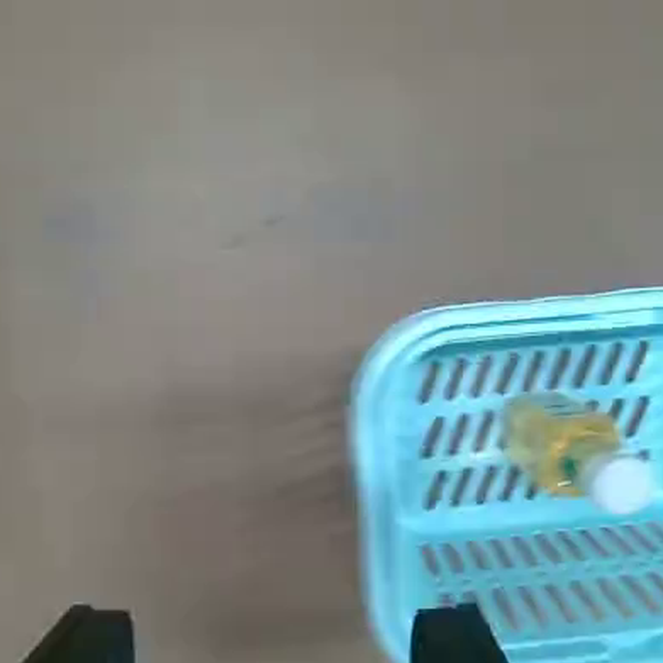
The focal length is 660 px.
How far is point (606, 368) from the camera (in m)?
0.546
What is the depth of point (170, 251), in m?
0.517
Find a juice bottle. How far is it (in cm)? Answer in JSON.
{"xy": [568, 446], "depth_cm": 44.3}
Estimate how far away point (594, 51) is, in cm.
49.7
